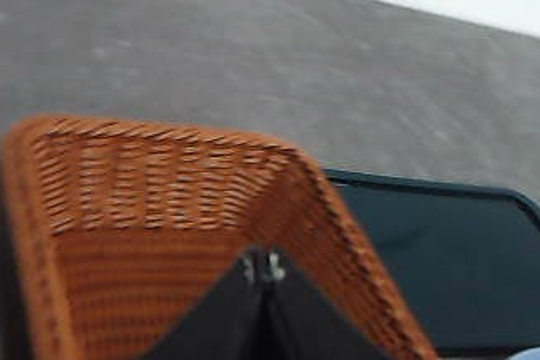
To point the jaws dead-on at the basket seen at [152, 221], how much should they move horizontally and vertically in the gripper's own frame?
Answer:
left: 6.6 cm, down: 14.4 cm
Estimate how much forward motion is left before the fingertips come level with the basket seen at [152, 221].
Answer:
28.8 cm
